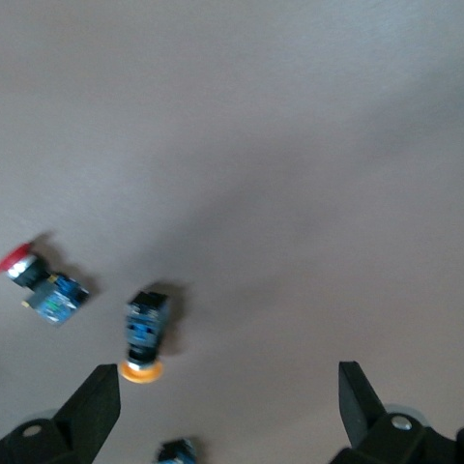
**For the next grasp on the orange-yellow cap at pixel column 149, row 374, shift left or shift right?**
left

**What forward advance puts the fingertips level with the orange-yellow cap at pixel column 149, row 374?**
roughly 18.2cm

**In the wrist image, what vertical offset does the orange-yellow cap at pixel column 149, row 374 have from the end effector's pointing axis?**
down by 9.6cm

